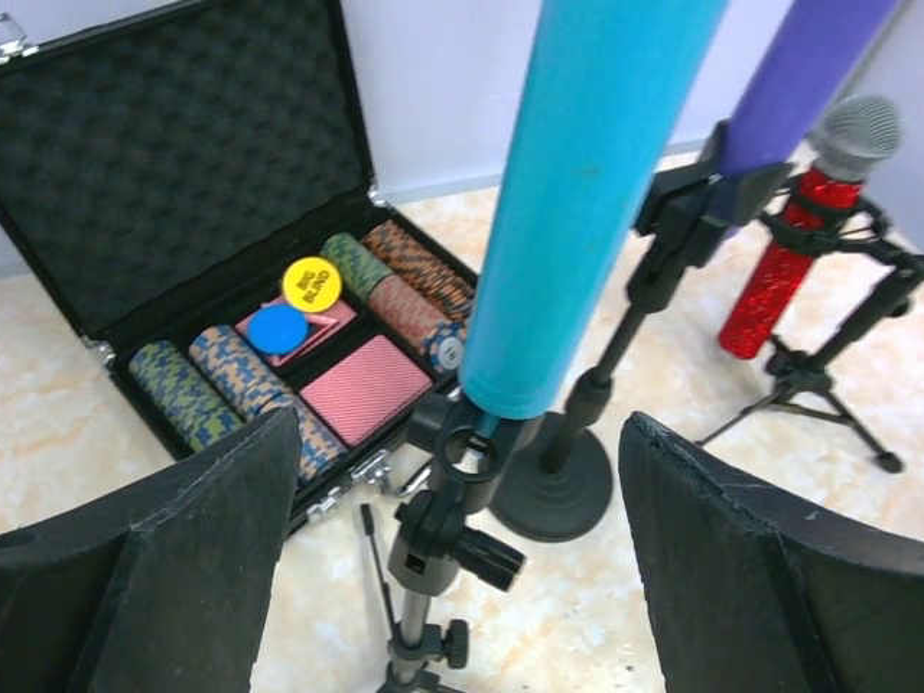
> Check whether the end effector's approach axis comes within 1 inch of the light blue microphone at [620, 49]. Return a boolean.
False
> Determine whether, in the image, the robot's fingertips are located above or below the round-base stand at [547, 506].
Above.
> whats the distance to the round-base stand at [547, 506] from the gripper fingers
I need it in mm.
350 millimeters.
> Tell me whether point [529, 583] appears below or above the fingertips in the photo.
Below.
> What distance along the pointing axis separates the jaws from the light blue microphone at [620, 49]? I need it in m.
0.029 meters.
